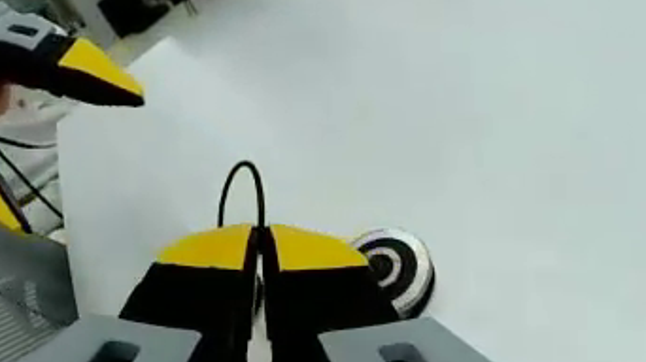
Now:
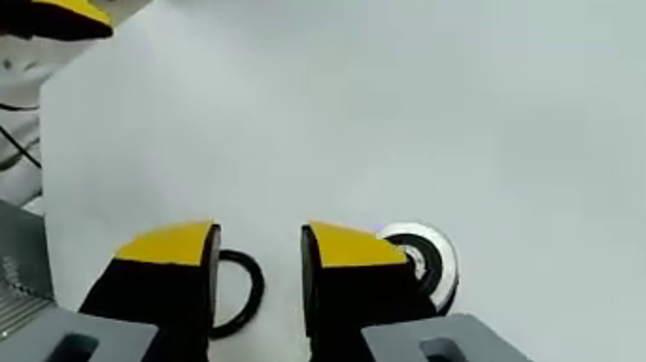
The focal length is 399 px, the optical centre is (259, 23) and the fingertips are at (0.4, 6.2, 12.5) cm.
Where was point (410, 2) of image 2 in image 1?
[399, 31]
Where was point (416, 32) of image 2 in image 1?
[404, 59]
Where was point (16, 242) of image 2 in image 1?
[38, 270]
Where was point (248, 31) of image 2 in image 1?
[252, 65]
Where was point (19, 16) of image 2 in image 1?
[48, 76]
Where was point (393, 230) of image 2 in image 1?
[373, 236]
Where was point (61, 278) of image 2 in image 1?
[87, 300]
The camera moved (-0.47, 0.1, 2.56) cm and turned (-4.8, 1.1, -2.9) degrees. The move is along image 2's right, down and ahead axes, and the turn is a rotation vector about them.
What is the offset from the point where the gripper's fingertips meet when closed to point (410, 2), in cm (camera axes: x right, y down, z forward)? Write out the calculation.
Match in image 1: (399, 31)
Lens distortion: too large to triangulate
Depth ≈ 28.4 cm
Right of the camera ≈ 11.3 cm
Down from the camera ≈ -1.6 cm
Offset = (right, down, depth) - fingertips = (11.3, -1.6, 28.4) - (0.4, 6.2, 12.5) = (10.9, -7.8, 15.9) cm
Would the fingertips close on that exact spot? no
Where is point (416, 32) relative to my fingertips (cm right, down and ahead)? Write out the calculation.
Match in image 1: (404, 59)
Lens distortion: small
With the camera's turn undone = (404, 59) rotated by (4.8, -1.1, 2.9) degrees = (394, 32)
Disparity in x = 394 - 416 = -22 px
Pixels from centre = 394 - 259 = 135 px
Depth = (focal length · move right - pixels from centre · move ahead) / disparity = (399 · (-0.47) - 135 · 2.56) / (-22) = (-187.53 - 345.6) / (-22) = -533.13 / (-22) = 24.2 cm
Right of the camera ≈ 10.1 cm
Down from the camera ≈ 0.6 cm
Offset = (right, down, depth) - fingertips = (10.1, 0.6, 24.2) - (0.4, 6.2, 12.5) = (9.7, -5.6, 11.7) cm
Would the fingertips close on that exact spot? no
